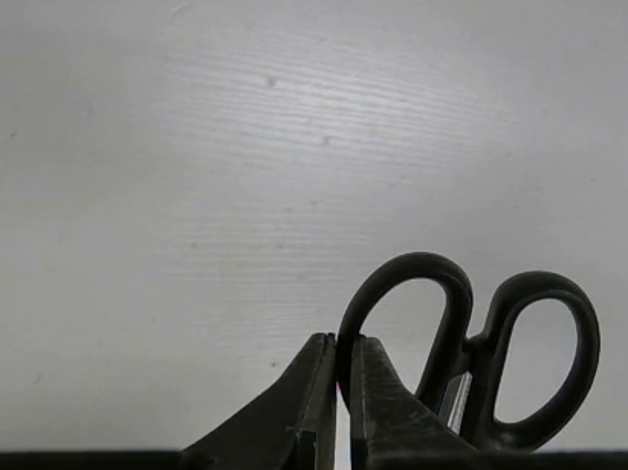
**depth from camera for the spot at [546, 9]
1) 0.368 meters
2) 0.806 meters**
1)

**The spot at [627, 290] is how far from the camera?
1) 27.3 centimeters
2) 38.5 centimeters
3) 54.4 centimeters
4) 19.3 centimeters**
2)

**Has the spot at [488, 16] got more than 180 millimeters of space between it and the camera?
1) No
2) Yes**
2)

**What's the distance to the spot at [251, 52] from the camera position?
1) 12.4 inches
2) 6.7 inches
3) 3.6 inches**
1)

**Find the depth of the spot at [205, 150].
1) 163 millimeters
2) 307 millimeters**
2)

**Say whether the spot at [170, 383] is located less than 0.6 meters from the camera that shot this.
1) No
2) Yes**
2)

